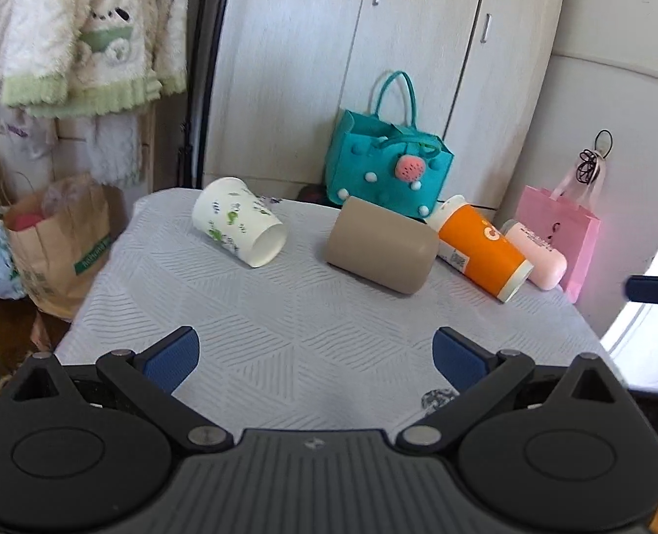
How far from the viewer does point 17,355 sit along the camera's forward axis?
30.18 inches

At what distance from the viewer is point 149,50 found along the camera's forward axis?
579 mm

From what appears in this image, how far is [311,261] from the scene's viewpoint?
39.4 cm

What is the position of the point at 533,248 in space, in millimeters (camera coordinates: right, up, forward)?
(295, 22, 465)

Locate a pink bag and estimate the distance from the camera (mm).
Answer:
(562, 232), 894 mm

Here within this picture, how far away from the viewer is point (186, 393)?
0.229 metres

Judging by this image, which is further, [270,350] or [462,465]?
[270,350]

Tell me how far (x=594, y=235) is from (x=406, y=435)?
3.355 feet

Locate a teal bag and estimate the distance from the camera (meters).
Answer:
(386, 163), 0.842 meters

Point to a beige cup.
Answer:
(381, 252)

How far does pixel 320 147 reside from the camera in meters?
0.991

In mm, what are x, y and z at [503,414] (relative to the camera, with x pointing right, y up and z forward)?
(36, -31, 64)

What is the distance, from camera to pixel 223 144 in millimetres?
921

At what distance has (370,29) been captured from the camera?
0.818m

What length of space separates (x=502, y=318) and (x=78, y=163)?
125.6 centimetres

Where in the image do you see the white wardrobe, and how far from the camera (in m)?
(406, 41), 0.852 m

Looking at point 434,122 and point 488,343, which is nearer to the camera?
point 488,343

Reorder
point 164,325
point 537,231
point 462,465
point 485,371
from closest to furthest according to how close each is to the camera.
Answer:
point 462,465, point 485,371, point 164,325, point 537,231

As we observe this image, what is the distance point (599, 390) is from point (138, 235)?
386mm

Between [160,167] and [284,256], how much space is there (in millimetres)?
941

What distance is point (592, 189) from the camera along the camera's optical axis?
0.826 meters

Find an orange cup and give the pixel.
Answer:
(484, 250)

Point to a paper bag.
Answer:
(58,246)
